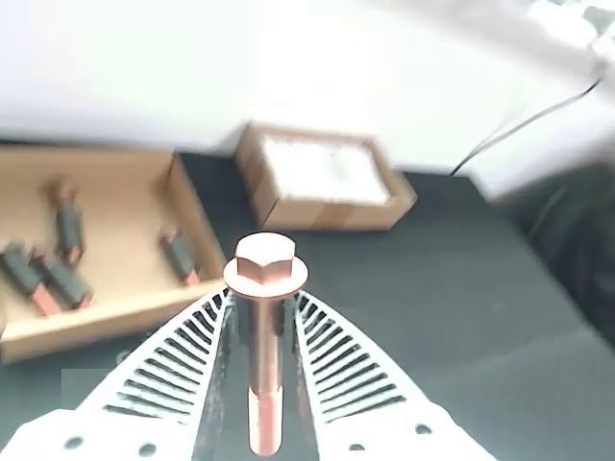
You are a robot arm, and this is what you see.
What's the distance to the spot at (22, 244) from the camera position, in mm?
The spot at (22, 244) sits about 325 mm away.

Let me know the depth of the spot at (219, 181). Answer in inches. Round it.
The spot at (219, 181) sits about 18 in away.

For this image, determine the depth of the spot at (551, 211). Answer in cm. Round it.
The depth is 87 cm.

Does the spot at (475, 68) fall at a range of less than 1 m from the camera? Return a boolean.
True

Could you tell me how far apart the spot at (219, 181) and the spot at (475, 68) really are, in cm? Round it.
Straight line: 33 cm.

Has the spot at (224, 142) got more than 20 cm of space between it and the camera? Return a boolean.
True

